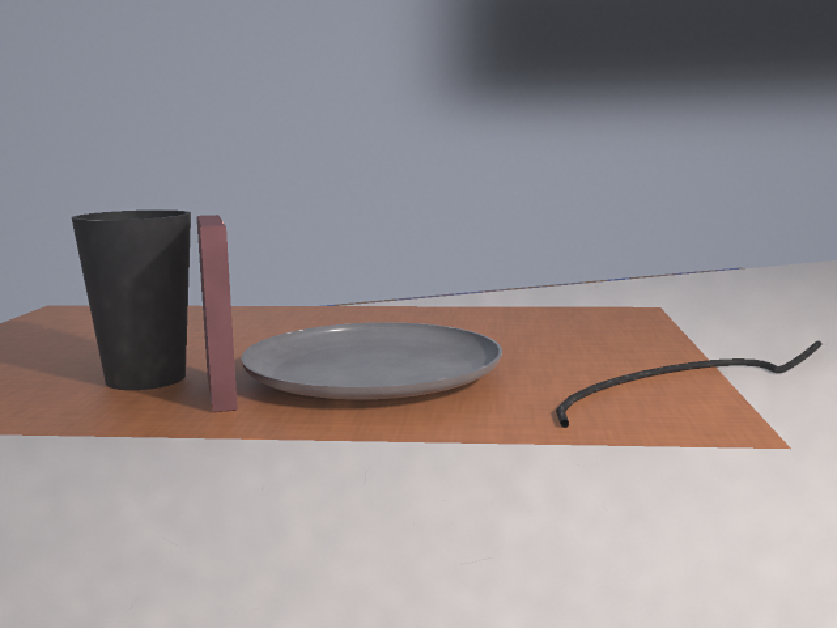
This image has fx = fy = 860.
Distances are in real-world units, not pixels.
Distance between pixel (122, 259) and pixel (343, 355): 0.170 meters
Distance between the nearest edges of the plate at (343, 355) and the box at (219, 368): 0.007 meters
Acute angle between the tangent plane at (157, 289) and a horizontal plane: 84°
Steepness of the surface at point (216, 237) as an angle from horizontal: 90°
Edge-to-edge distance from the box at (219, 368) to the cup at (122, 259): 0.006 meters
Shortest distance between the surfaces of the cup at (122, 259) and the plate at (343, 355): 0.039 meters
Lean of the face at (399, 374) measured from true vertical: 90°
